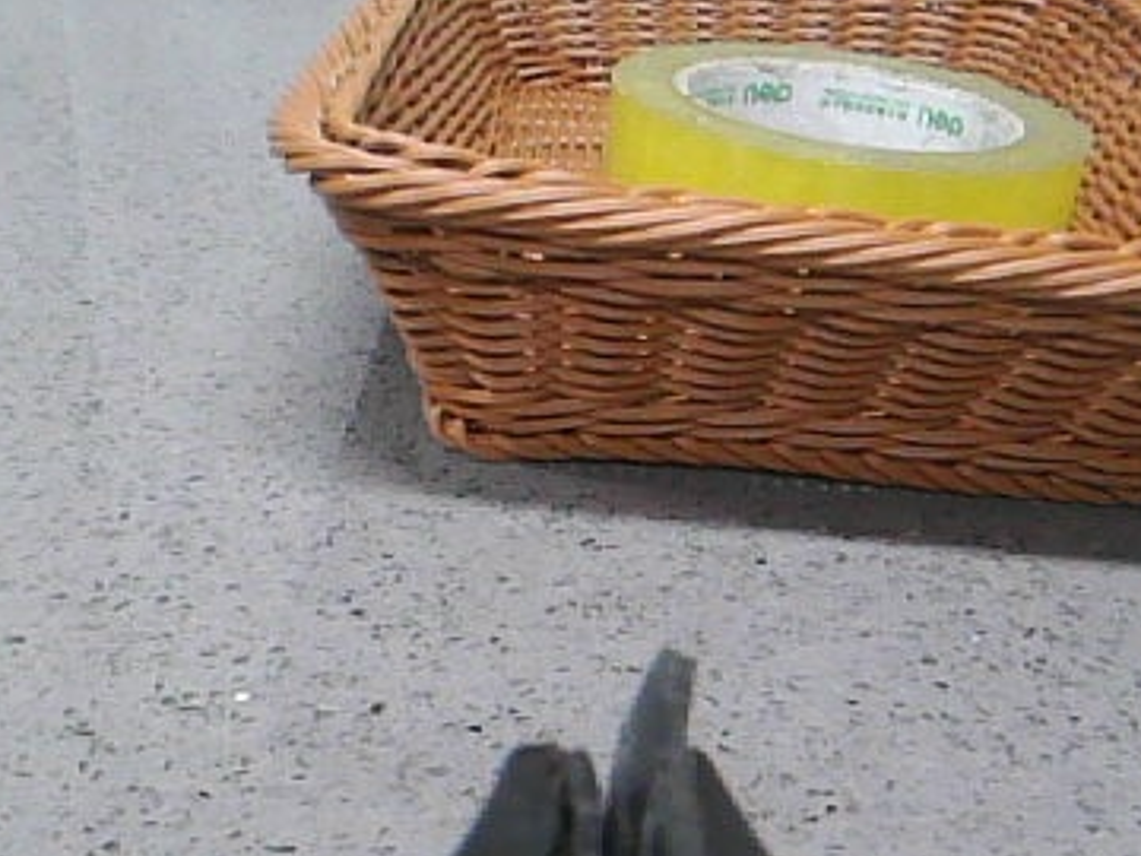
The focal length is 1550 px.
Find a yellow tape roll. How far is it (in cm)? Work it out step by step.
Position in the image: (816, 147)
Endpoints: (613, 104), (1085, 158)
Size in the image = √((1085 − 613)² + (158 − 104)²) = 475 px
Real size ≈ 10.4 cm
Depth = focal length × real size ÷ size in the image = 1550 × 10.4 ÷ 475 = 33.9 cm
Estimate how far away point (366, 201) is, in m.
0.269
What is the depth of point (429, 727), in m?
0.242
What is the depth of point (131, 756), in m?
0.228
